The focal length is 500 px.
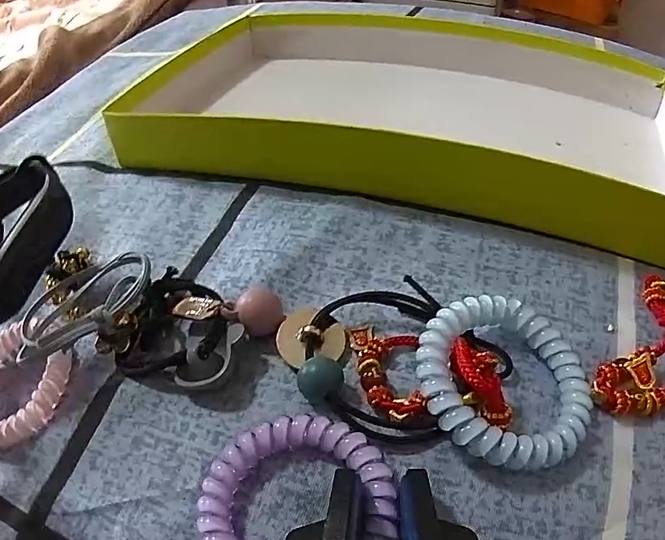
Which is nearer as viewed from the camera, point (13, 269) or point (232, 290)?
point (13, 269)

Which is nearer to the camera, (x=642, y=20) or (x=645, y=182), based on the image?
(x=645, y=182)

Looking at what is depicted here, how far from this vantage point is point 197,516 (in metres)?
0.116

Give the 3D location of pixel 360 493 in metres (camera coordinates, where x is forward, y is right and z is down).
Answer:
(0.105, 0.006, 0.050)

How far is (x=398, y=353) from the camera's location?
148 millimetres

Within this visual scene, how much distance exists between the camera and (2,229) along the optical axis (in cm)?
16.5

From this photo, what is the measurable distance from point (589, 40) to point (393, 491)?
15.37 inches

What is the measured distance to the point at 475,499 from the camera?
0.372ft

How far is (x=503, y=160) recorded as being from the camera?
165 millimetres

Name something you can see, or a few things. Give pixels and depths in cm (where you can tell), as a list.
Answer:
- pink spiral tie (14, 397)
- yellow-green box (402, 144): 17.6 cm
- purple spiral hair tie (290, 490)
- red cord bracelets (646, 351)
- light blue spiral tie (508, 384)

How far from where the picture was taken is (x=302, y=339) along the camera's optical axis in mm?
149

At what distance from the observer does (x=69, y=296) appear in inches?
6.88

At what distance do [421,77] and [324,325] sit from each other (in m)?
0.194

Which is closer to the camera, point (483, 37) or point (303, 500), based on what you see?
point (303, 500)

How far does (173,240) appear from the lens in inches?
7.72

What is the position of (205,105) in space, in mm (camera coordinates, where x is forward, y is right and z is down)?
(282, -76, -101)

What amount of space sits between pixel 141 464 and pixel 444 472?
0.280ft

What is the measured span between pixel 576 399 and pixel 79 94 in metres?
0.387
